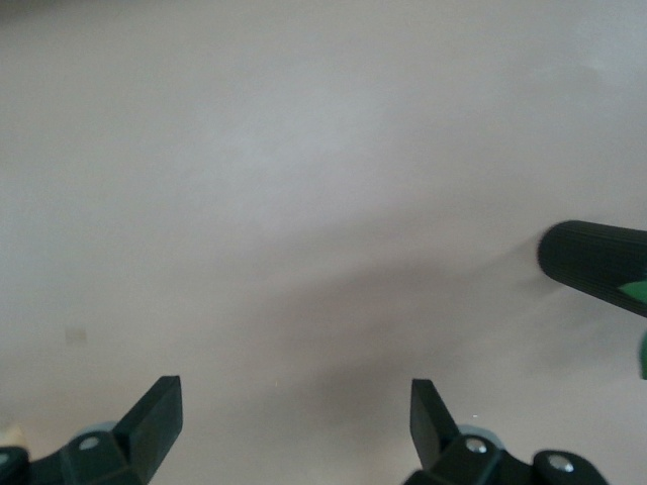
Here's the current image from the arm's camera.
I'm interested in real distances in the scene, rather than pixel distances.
**Question:** Report the point-to-point distance between the spot at pixel (134, 73) and the spot at pixel (111, 347). Round it. Write numbers in words.
**Answer:** Thirty-nine centimetres.

**Question:** How far into the scene is the spot at pixel (100, 90), counting from the camera? Round it. Write numbers in words.
**Answer:** Fifty-two centimetres.

**Question:** Range to the spot at pixel (134, 73)? Round it. Write numbers in words.
**Answer:** Fifty-two centimetres.

**Question:** Tell me the distance between the camera and the spot at pixel (360, 85). Round it. Write numbers in words.
**Answer:** Fifty-four centimetres.

**Question:** I want to know how far the spot at pixel (240, 402) is from the camera. Round it. Write numbers in words.
**Answer:** Fifty-nine centimetres.

**Question:** Please report the distance between the lens and the spot at pixel (279, 462). Round it. Write numbers in words.
**Answer:** Sixty-one centimetres.

